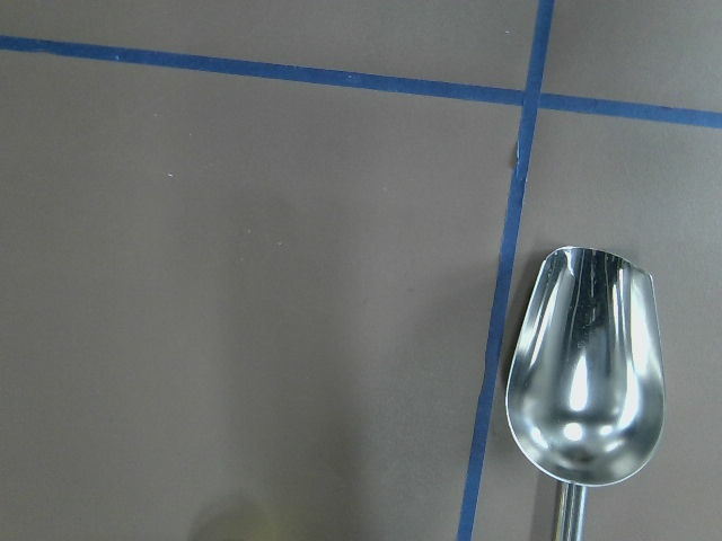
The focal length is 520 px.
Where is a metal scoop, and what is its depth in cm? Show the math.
Position in the image: (584, 389)
Edges: (507, 393), (663, 393)
Apparent size = 663 - 507 = 156 px
Actual size ~ 9.7 cm
Distance = focal length * actual size / apparent size = 520 * 9.7 / 156 = 32.3 cm
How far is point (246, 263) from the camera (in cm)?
36.9
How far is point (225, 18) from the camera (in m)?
0.36
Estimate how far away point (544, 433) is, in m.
0.34
